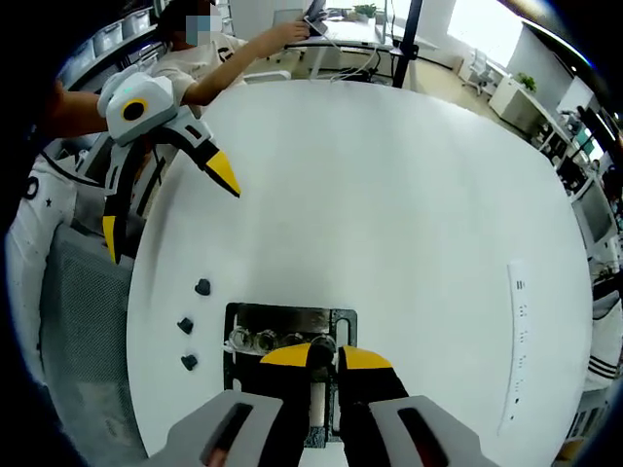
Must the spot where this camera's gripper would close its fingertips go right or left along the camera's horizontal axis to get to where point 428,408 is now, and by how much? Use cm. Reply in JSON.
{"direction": "right", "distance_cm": 3.2}

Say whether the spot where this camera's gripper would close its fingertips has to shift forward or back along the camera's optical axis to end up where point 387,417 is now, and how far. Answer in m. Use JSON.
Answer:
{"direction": "back", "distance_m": 0.081}

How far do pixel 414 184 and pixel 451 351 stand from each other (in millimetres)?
232

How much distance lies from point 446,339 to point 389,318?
0.081 m

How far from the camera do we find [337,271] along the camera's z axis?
0.222 m

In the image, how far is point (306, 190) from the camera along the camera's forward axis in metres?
0.260

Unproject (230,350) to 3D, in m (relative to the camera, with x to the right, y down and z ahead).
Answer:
(-0.078, 0.089, 0.149)

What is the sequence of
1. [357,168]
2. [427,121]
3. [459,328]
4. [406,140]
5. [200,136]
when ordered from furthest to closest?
[427,121], [406,140], [357,168], [459,328], [200,136]

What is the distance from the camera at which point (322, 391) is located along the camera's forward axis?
0.154 metres

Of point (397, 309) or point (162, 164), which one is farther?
point (162, 164)

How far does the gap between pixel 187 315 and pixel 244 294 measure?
0.082 meters

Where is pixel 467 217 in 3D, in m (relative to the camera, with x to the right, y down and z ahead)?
(0.221, -0.045, 0.253)

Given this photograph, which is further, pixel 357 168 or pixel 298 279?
pixel 357 168

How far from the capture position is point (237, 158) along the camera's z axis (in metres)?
0.283

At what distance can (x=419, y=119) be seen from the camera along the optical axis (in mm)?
337

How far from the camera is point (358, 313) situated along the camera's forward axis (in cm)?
20.6

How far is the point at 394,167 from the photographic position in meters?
0.279

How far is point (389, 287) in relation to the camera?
0.217 meters

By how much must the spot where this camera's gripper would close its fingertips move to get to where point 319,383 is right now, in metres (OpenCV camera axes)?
(-0.005, 0.061, 0.031)

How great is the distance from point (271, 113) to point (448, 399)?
1.758ft

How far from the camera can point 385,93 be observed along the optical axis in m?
0.372

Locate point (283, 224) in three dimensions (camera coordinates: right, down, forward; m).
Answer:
(-0.044, -0.027, 0.242)

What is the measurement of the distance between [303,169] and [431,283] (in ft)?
0.735

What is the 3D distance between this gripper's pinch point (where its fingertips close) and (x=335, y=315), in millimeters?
78

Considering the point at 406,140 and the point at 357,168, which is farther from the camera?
the point at 406,140

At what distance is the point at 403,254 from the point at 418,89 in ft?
9.003

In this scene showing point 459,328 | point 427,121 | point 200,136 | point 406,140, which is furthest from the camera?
point 427,121
